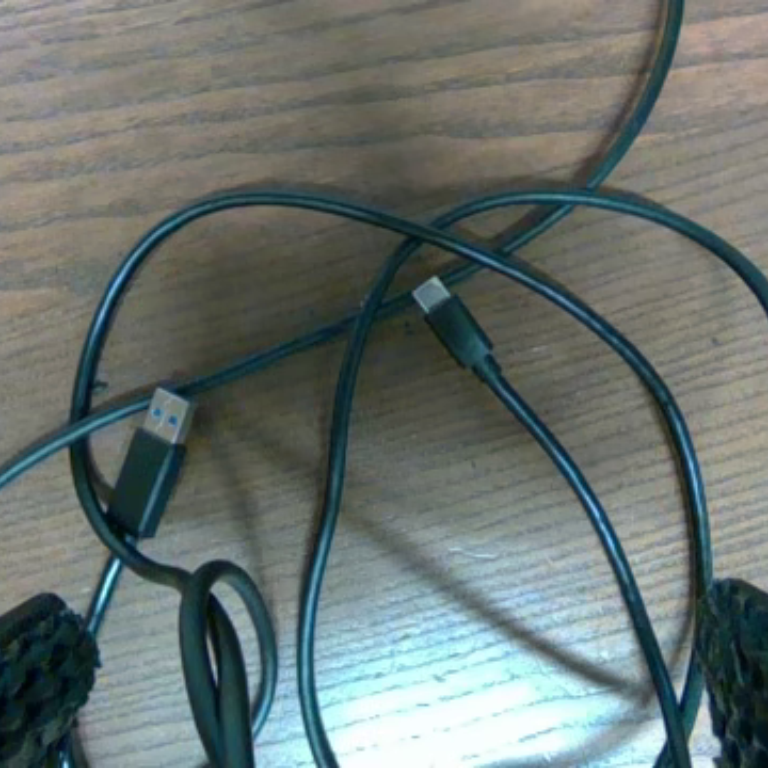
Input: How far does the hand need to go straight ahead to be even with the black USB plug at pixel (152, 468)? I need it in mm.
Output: Approximately 83 millimetres.
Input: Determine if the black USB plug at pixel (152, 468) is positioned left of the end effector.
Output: Yes.
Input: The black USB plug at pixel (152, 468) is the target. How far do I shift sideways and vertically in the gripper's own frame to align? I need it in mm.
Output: 61 millimetres left, 27 millimetres down.
